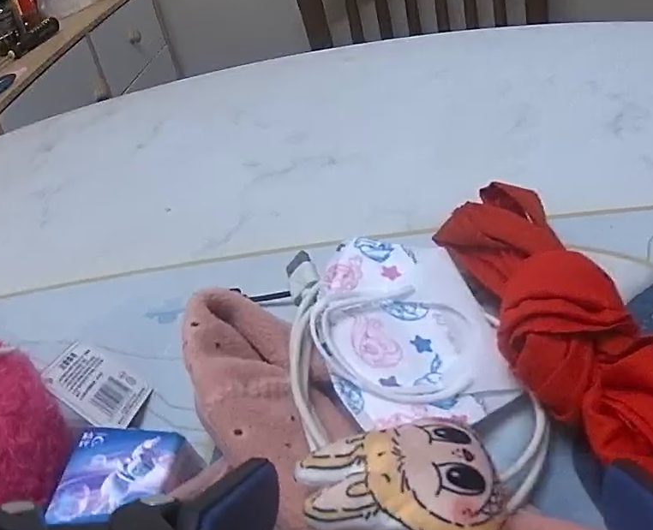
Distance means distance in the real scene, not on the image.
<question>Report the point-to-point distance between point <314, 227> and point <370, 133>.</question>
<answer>Estimated: 0.101 metres.</answer>
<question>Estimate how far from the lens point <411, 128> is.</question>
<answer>About 0.406 metres.</answer>
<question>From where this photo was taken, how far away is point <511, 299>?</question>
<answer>It's roughly 0.206 metres from the lens.</answer>
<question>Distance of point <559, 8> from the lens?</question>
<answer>About 1.071 metres.</answer>
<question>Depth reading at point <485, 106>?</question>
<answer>It's roughly 0.409 metres from the lens.</answer>
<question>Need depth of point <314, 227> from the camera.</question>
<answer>The depth is 0.348 metres.</answer>
